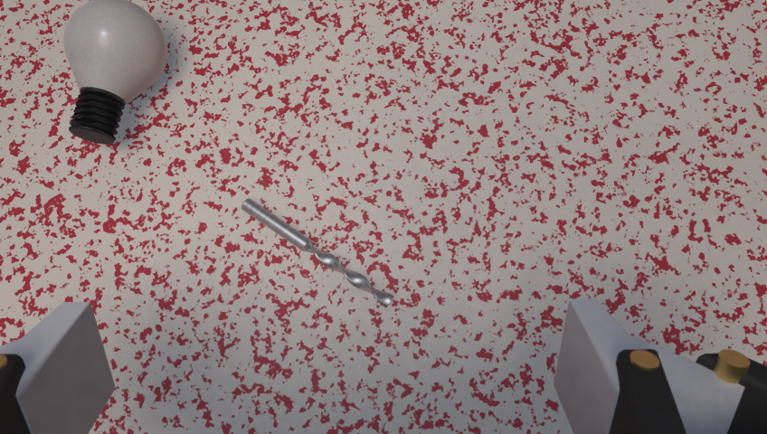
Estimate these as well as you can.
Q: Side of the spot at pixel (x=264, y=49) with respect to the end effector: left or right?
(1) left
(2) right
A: 1
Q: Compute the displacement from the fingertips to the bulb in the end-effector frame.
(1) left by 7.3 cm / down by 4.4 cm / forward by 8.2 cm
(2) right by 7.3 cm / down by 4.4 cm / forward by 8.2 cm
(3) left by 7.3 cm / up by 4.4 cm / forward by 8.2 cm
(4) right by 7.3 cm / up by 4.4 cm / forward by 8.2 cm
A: 3
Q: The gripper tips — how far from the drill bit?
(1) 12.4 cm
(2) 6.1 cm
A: 2
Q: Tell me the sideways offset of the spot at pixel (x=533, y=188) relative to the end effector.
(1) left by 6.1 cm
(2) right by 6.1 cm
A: 2
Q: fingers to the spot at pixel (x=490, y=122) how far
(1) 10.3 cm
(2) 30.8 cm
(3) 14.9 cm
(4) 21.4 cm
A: 1
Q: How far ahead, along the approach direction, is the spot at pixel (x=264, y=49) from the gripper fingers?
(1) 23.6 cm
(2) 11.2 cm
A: 2
